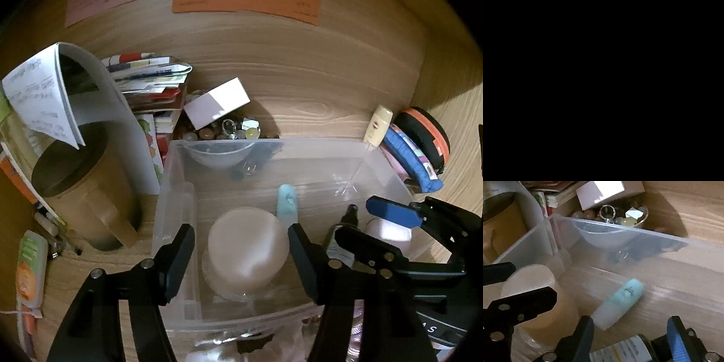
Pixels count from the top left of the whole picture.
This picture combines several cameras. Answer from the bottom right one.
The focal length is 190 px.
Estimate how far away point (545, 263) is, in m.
0.227
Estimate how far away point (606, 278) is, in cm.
24.5
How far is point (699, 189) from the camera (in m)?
0.241
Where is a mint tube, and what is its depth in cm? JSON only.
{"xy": [620, 302], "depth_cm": 19.6}
